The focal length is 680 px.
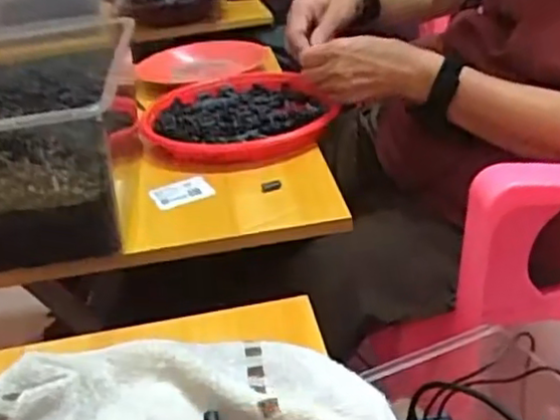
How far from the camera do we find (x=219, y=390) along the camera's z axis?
1.336 ft

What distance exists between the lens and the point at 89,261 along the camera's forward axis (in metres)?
0.598

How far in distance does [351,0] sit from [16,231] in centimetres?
52.0

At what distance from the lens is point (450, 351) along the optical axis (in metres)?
0.651

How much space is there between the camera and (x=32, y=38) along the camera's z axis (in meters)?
1.063

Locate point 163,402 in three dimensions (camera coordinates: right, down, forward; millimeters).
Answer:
(-73, 120, 424)

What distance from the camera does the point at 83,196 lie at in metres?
0.554

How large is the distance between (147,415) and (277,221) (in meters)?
0.245

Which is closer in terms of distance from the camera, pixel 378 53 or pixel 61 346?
pixel 61 346

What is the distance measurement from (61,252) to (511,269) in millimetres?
462

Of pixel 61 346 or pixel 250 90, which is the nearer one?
pixel 61 346

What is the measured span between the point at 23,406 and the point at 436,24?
2.708 ft

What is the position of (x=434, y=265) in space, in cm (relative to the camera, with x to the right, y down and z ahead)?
(17.6, 6.3, 77.4)

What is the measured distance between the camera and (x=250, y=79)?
0.914 meters

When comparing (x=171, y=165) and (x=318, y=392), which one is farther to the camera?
(x=171, y=165)

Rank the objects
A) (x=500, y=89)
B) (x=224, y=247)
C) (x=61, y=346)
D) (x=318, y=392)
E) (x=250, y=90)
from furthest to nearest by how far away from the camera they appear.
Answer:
(x=250, y=90)
(x=500, y=89)
(x=224, y=247)
(x=61, y=346)
(x=318, y=392)

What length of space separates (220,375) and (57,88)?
639 mm

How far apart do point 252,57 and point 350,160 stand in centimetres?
23.2

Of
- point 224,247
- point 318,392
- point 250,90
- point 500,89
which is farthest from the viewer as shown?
point 250,90

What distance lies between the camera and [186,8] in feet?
4.039

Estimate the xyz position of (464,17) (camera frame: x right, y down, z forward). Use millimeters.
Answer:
(221, -230, 813)

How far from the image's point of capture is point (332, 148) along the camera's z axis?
0.926 m

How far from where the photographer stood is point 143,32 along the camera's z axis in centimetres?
127.5
